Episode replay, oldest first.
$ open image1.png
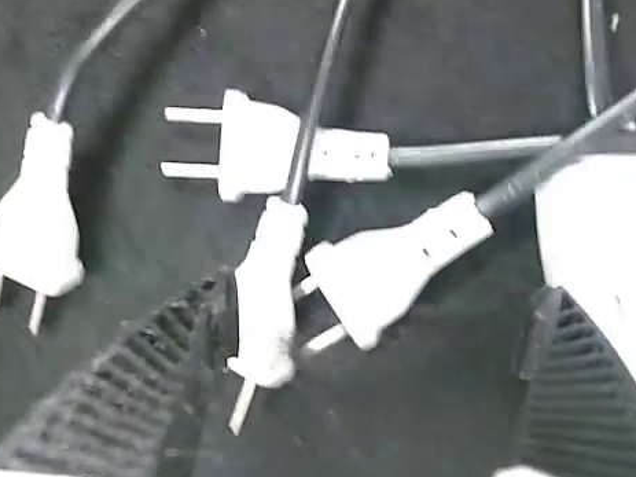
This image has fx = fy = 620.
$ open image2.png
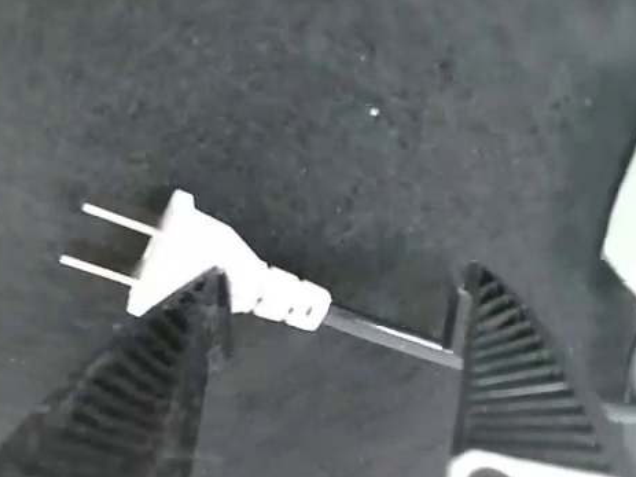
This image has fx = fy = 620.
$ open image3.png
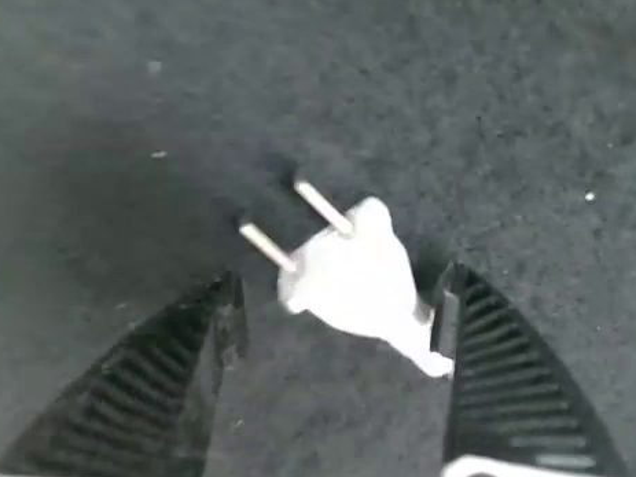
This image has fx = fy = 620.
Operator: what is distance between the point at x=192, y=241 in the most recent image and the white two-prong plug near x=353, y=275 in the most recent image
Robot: I get 3 cm.
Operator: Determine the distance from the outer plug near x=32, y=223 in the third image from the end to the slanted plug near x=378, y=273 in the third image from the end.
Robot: The distance is about 8 cm.
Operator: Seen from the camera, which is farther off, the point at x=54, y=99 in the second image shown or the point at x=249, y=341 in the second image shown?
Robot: That's the point at x=249, y=341 in the second image shown.
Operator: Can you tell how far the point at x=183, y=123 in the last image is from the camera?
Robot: It's roughly 11 cm from the lens.
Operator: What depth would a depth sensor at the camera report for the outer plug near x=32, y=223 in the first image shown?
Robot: It's about 14 cm away.
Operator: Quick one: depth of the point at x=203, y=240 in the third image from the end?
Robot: About 15 cm.
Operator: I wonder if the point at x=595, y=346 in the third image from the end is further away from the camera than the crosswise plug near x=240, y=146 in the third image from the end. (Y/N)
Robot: N
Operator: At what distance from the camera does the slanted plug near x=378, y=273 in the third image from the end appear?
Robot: Close to 14 cm.
